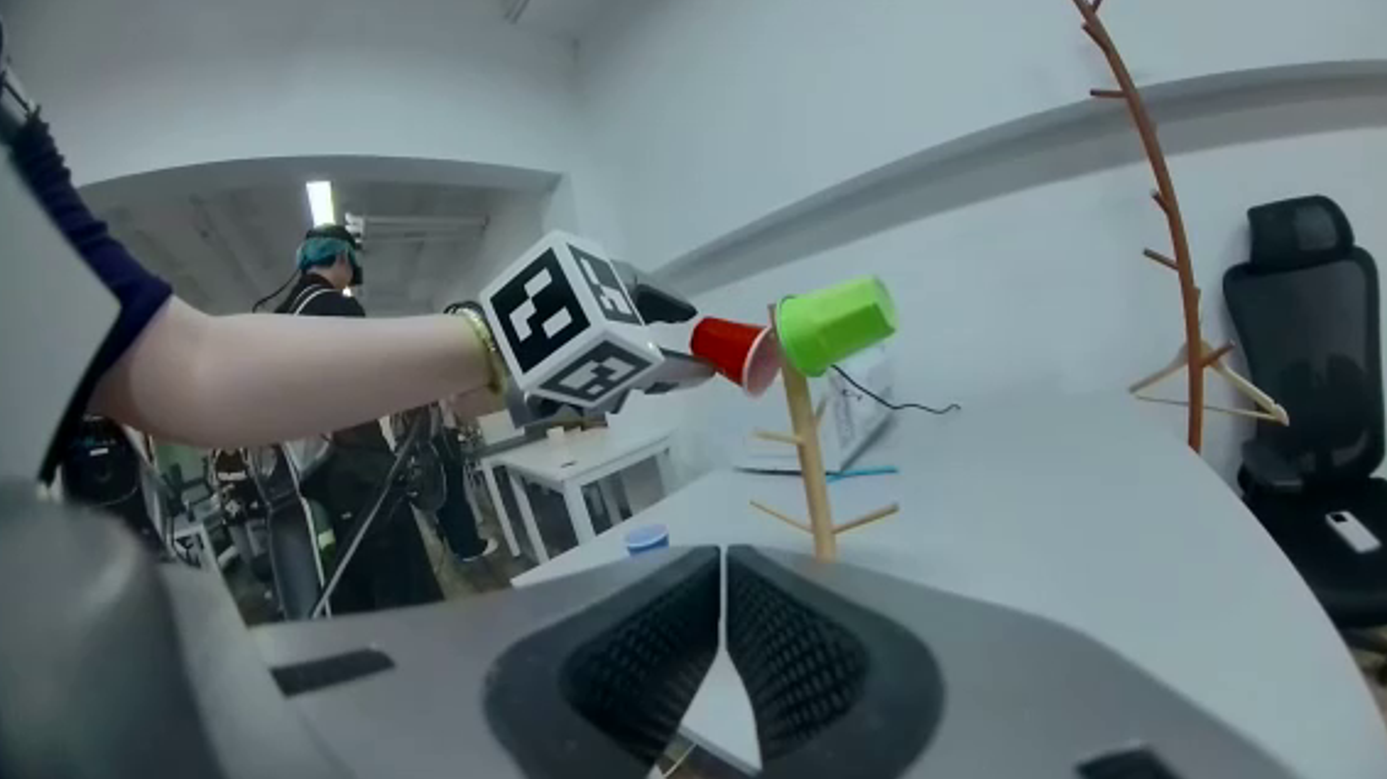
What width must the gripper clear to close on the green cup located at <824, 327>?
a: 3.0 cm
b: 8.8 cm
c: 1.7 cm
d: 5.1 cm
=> d
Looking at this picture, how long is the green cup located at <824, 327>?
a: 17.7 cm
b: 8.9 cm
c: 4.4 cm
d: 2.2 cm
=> b
